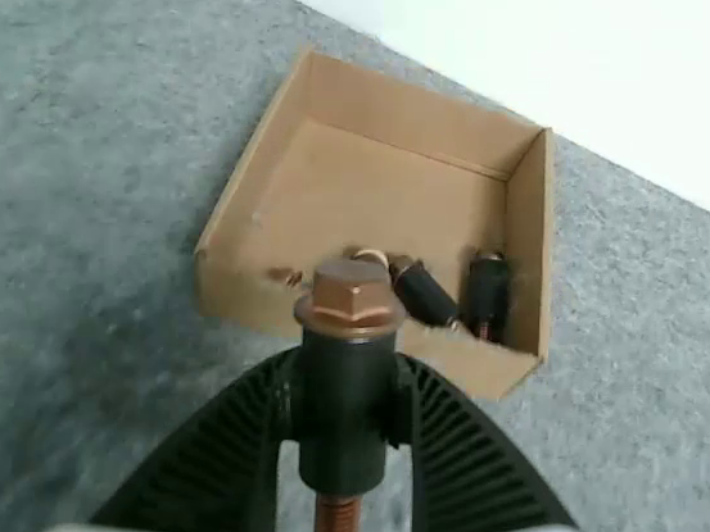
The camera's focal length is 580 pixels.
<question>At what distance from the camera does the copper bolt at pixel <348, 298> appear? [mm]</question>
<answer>109</answer>
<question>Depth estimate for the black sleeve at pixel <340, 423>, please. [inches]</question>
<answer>5</answer>
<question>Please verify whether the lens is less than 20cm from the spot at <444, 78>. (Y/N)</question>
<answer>N</answer>
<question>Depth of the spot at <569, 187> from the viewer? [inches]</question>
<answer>15</answer>
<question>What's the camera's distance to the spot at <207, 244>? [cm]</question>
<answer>24</answer>
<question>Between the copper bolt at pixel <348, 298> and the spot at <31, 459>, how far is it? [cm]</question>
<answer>18</answer>
